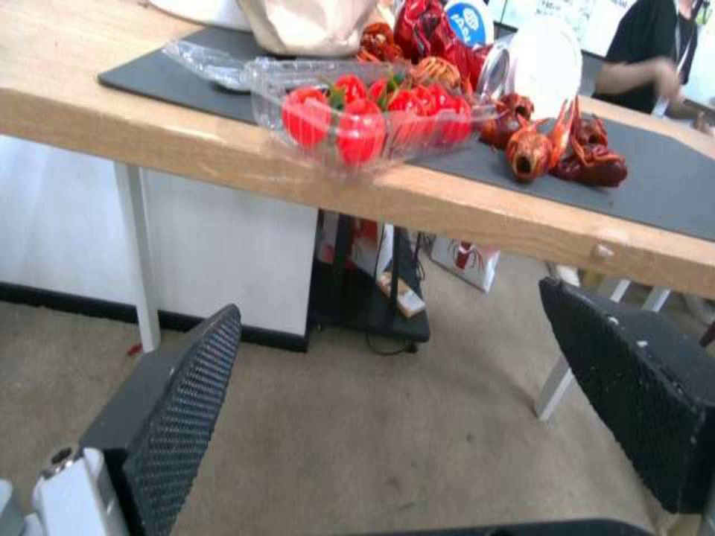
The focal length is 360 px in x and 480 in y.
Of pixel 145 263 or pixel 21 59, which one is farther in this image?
pixel 145 263

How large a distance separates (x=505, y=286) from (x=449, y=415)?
0.788 meters

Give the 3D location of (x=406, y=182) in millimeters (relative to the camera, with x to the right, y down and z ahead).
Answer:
(32, -45, 236)

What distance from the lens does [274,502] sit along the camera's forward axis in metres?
0.819

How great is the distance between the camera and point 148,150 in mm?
217

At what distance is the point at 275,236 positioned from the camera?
0.977m

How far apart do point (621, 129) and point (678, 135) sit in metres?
0.209

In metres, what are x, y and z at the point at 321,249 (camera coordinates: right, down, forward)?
(-0.135, -0.070, 1.331)

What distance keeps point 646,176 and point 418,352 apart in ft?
3.070

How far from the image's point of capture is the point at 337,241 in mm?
1119

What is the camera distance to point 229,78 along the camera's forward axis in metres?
0.276

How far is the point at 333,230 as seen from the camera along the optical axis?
4.183ft

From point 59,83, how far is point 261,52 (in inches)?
8.06

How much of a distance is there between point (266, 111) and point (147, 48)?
0.187 metres

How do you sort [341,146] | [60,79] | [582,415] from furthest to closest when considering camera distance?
[582,415] → [60,79] → [341,146]

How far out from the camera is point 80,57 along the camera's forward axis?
0.267 m

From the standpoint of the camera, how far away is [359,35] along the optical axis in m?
0.409

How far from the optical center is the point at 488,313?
1.529m

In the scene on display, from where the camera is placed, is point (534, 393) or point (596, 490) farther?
point (534, 393)

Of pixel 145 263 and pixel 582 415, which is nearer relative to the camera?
pixel 145 263

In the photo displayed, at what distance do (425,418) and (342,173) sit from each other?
0.965 metres

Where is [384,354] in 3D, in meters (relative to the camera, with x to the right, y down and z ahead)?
(0.090, 0.204, 1.222)

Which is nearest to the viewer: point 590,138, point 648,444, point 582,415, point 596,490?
point 648,444
